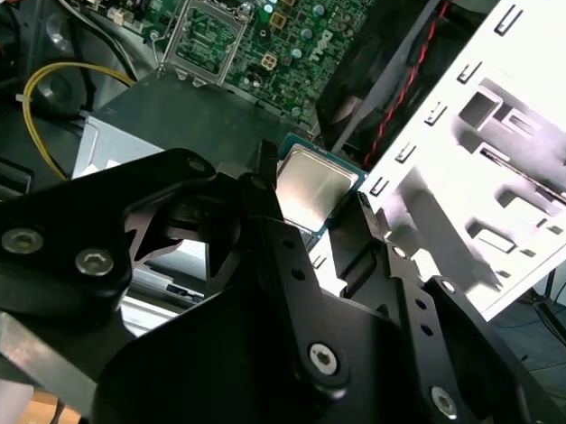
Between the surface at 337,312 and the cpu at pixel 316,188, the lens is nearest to the surface at 337,312.
